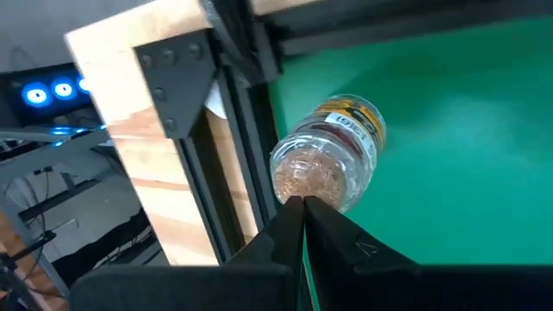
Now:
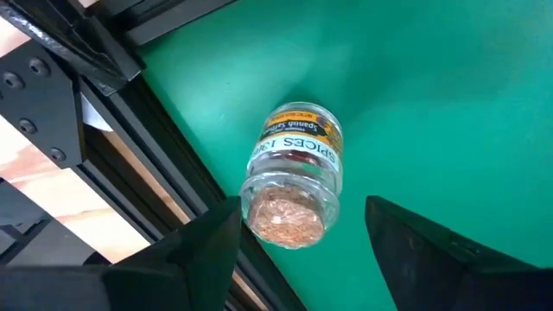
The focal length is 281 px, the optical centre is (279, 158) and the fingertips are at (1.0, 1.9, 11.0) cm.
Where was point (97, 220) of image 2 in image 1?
[165, 192]
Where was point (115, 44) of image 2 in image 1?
[268, 48]
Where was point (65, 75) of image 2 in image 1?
[213, 63]
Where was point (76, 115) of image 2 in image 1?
[202, 97]
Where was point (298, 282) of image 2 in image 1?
out of view
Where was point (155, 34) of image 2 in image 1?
[302, 49]
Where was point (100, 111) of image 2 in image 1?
[224, 99]
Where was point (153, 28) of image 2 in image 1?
[303, 45]
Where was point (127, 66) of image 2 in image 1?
[269, 68]
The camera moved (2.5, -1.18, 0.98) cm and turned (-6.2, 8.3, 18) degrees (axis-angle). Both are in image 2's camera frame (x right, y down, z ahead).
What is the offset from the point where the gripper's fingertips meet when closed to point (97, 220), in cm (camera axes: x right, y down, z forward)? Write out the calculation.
In image 1: (165, 192)
Lens distortion: small
With the camera's turn undone = (165, 192) rotated by (6.2, -8.3, -18) degrees = (130, 205)
Disparity in x = 130 - 97 = 33 px
Pixels from centre = 130 - 279 = -149 px
Depth = (focal length * move right - pixels from centre * move ahead) / disparity = (281 * 2.5 - (-149) * 0.98) / 33 = (702.5 - (-146.02)) / 33 = 848.52 / 33 = 25.7 cm
Right of the camera: about -16.8 cm
Down from the camera: about 5.8 cm
Offset = (right, down, depth) - fingertips = (-16.8, 5.8, 25.7) - (1.0, 1.9, 11.0) = (-17.8, 3.9, 14.7) cm
Between the fingers? no
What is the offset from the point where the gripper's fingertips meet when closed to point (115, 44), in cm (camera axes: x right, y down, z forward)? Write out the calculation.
In image 1: (268, 48)
Lens distortion: small
With the camera's turn undone = (268, 48) rotated by (6.2, -8.3, -18) degrees = (184, 25)
Disparity in x = 184 - 115 = 69 px
Pixels from centre = 184 - 279 = -95 px
Depth = (focal length * move right - pixels from centre * move ahead) / disparity = (281 * 2.5 - (-95) * 0.98) / 69 = (702.5 - (-93.1)) / 69 = 795.6 / 69 = 11.5 cm
Right of the camera = (x - centre x) * depth / focal length = (115 - 279) * 11.5 / 281 = -6.7 cm
Down from the camera = (y - centre y) * depth / focal length = (44 - 158) * 11.5 / 281 = -4.7 cm
Offset = (right, down, depth) - fingertips = (-6.7, -4.7, 11.5) - (1.0, 1.9, 11.0) = (-7.7, -6.6, 0.5) cm
Between the fingers? no
